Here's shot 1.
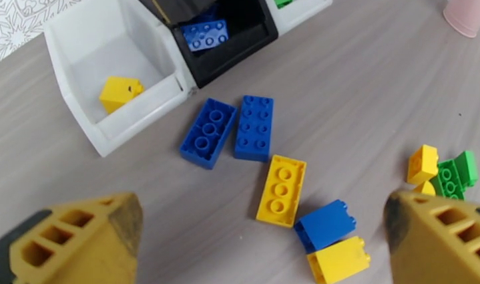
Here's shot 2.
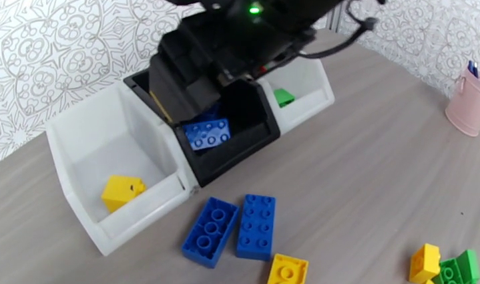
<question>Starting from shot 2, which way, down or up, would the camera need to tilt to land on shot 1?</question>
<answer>down</answer>
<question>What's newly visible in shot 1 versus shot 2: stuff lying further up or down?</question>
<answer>down</answer>
